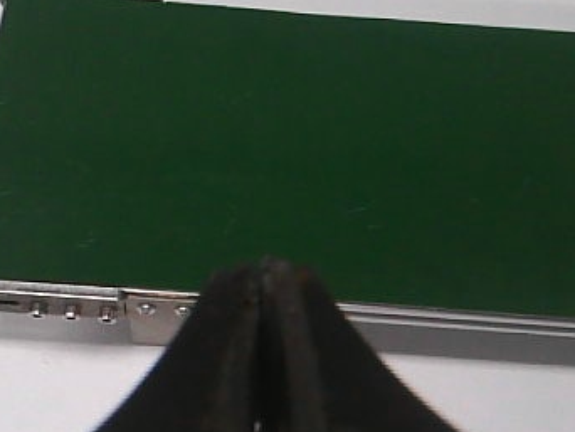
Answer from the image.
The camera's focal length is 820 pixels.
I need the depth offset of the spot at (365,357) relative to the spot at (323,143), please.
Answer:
-29.3cm.
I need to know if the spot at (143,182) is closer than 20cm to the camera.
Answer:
No.
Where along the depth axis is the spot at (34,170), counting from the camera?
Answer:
36.5cm.
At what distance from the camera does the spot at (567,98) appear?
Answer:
41.2cm.
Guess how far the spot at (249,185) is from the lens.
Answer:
37.4cm.
